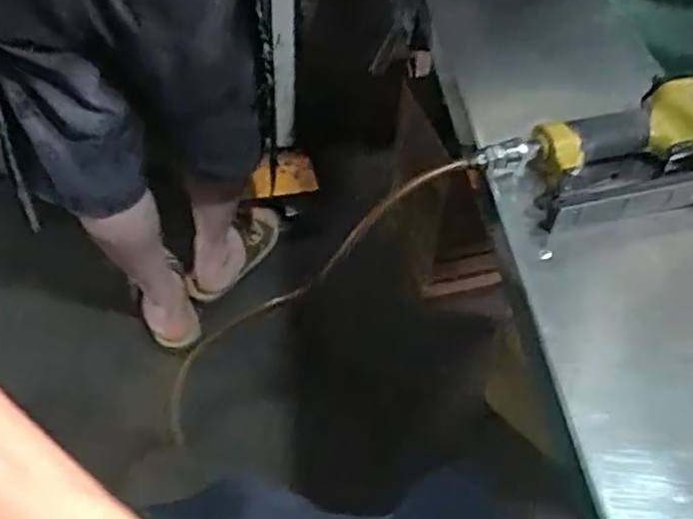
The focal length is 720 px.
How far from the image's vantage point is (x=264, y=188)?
147.1 centimetres

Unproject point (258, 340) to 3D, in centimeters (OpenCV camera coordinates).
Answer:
(-17.0, 15.7, 141.0)

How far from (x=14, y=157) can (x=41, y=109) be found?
4.06 inches

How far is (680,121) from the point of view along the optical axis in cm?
62.6

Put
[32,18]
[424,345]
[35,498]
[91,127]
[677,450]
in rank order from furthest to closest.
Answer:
[424,345] > [91,127] > [32,18] > [677,450] > [35,498]

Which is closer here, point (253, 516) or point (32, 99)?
point (253, 516)

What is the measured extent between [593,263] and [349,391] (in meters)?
0.865

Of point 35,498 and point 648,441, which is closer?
point 35,498

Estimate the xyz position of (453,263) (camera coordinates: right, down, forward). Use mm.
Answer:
(213, 8, 1439)

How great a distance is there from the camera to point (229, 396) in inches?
54.75

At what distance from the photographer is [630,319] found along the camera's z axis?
515 millimetres

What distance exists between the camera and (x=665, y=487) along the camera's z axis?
42.7cm

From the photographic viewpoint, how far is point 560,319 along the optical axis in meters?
0.509

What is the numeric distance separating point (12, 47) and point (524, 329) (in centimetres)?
96.7

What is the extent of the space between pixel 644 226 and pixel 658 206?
2.0 centimetres

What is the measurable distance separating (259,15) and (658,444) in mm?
692

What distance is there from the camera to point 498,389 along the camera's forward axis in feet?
4.313

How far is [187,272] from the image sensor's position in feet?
4.451

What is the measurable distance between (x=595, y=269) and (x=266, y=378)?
3.062ft

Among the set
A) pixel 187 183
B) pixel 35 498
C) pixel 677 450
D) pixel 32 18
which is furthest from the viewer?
pixel 187 183

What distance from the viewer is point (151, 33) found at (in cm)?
90.1

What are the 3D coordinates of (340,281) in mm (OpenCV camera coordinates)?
(-11, 42, 1402)
